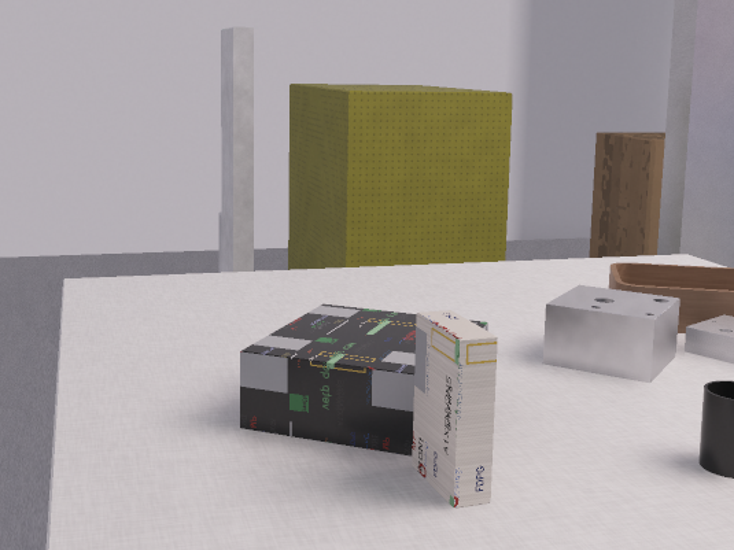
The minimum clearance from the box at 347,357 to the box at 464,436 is 0.7 centimetres.
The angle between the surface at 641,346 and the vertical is 0 degrees.
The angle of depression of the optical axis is 12 degrees.
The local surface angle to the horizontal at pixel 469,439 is 90 degrees.
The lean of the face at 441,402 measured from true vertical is 0 degrees.
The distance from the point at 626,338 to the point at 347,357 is 31.4 centimetres.
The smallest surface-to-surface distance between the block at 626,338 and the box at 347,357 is 11.2 centimetres.
